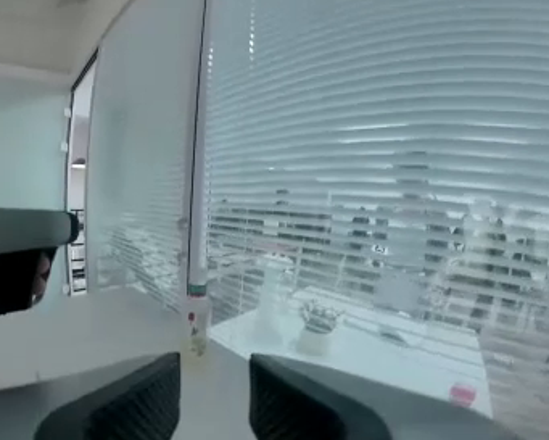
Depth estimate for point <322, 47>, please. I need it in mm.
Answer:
466
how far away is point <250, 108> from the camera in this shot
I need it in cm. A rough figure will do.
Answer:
57
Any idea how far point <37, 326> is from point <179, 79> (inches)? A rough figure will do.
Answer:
33
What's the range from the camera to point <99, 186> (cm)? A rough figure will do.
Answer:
106
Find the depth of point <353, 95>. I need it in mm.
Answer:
443
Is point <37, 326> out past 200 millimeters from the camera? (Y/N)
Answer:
Y
